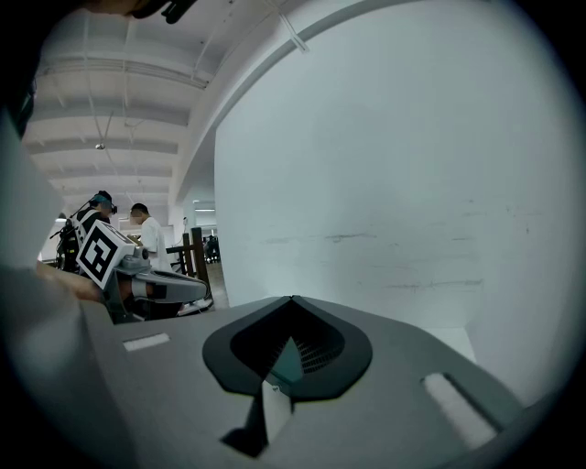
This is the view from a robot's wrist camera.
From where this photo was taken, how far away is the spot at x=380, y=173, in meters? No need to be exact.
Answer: 0.32 meters, roughly.
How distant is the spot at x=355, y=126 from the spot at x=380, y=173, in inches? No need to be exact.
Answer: Around 7 inches, point to point.
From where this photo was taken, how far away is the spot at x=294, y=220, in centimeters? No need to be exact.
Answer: The camera is 52 centimeters from the spot at x=294, y=220.
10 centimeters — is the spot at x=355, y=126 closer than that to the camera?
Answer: No
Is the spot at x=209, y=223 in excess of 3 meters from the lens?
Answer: Yes
